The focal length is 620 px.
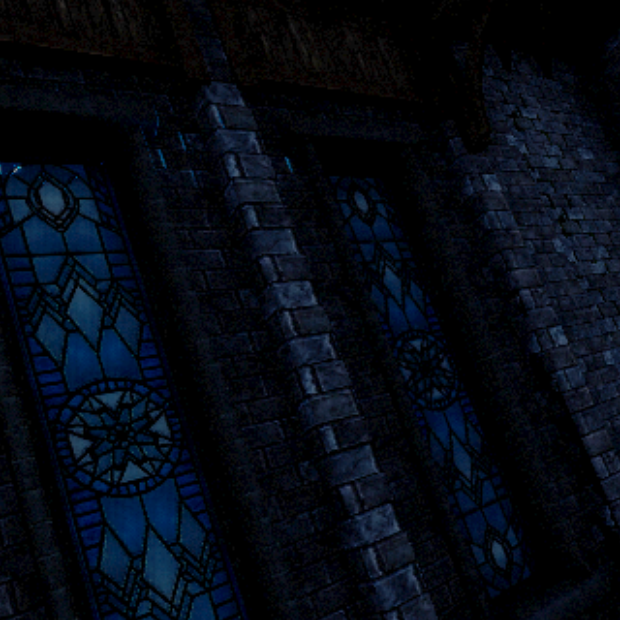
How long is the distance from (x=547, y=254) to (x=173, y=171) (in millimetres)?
4350

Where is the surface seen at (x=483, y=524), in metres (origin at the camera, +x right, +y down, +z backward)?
(1.67, 2.07, -5.61)

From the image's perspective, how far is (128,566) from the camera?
4.11 metres

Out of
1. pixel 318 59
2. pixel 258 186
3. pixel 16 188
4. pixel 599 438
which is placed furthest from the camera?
pixel 318 59

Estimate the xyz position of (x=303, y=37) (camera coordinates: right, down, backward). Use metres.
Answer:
(-0.03, -2.69, -6.70)

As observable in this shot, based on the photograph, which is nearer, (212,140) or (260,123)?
(212,140)

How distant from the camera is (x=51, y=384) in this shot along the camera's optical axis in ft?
14.6

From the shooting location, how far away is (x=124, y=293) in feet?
16.5

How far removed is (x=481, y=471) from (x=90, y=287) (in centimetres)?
390

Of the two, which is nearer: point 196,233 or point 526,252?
point 196,233

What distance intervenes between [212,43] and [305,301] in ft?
8.36

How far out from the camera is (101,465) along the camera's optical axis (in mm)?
4348

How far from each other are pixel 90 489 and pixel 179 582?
0.88 metres

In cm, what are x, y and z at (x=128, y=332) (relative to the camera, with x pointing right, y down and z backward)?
(-135, 20, -490)

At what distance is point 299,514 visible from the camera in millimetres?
4568

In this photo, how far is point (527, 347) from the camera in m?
6.59

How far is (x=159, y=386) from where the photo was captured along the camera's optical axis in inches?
189

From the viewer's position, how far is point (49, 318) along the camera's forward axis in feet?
15.3

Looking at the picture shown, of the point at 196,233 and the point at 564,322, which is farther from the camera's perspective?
the point at 564,322

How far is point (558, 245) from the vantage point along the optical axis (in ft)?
24.5

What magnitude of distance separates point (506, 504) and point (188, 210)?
405 centimetres

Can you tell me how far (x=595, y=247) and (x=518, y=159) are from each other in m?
1.51

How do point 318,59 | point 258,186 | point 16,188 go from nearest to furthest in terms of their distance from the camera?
1. point 16,188
2. point 258,186
3. point 318,59
